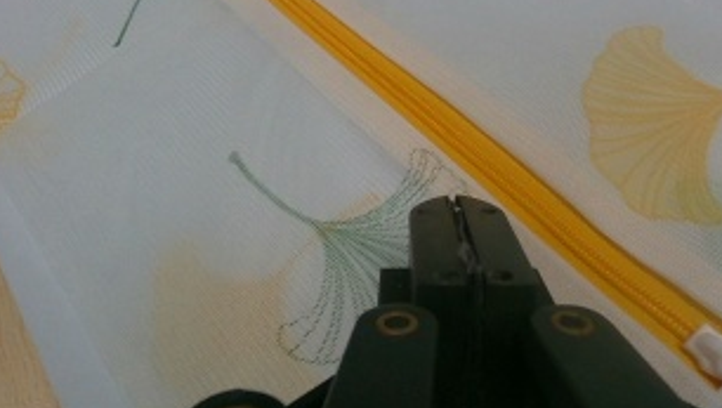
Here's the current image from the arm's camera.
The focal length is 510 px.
[request] By what amount is the surface at [244, 265] deeper than the surface at [465, 321] (millimetres)?
[reply] approximately 50 mm
[request] By what amount is the surface at [652, 227] deeper than the surface at [397, 338] (millimetres)?
[reply] approximately 38 mm
[request] How far off is the zipper seen at [477, 161] from whoever took this picture (millimetres)?
[reply] approximately 119 mm
[request] I want to know how far the surface at [95, 324] is from the zipper seen at [477, 161]. In millimetres, please.
[reply] approximately 97 mm
